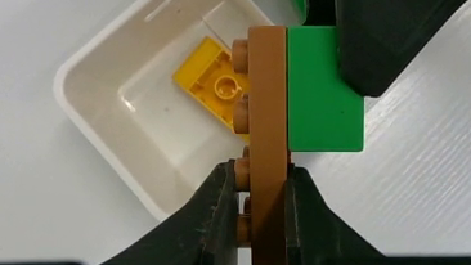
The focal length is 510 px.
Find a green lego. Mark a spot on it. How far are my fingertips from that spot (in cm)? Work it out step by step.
Where the fingertips would meet: pixel (265, 176), depth: about 14.9 cm
Green lego: pixel (324, 89), depth: about 12.2 cm
Forward = object depth - fingertip depth = 12.2 - 14.9 = -2.7 cm
Right of the fingertips: about 1.6 cm
Down from the fingertips: about -2.4 cm
Total distance = sqrt(forward^2 + right^2 + down^2) = sqrt((-2.7)^2 + 1.6^2 + (-2.4)^2) = 4.0 cm
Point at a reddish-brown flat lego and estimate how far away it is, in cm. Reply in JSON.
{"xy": [265, 147], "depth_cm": 12.5}
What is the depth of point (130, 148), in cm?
26.2
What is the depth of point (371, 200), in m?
0.288
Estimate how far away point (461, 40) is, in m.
0.298
